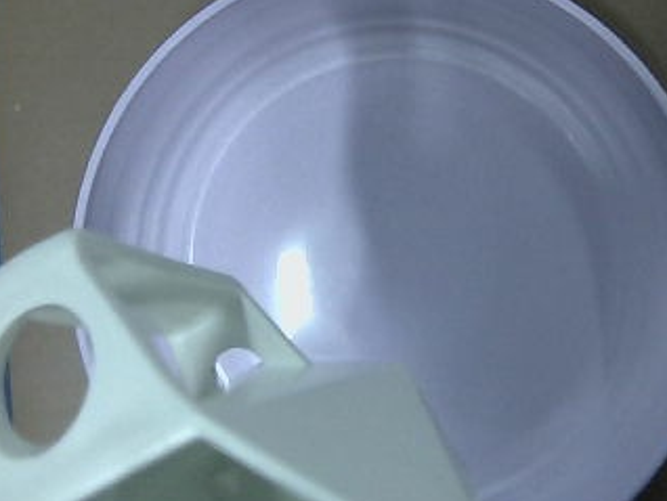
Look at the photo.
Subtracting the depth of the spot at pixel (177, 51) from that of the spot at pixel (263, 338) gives -8.9 centimetres.
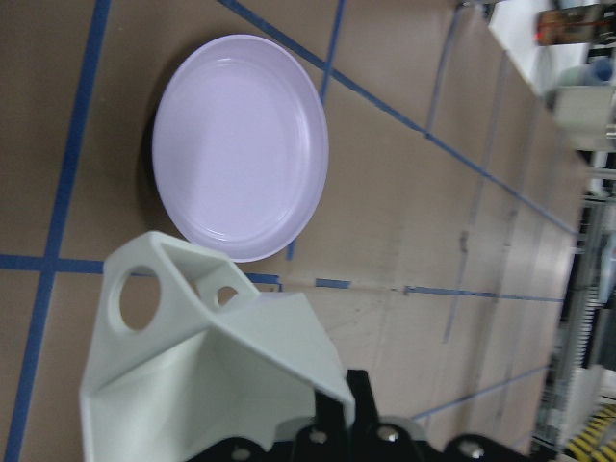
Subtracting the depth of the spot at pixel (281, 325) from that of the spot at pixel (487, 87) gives 63.4 centimetres.
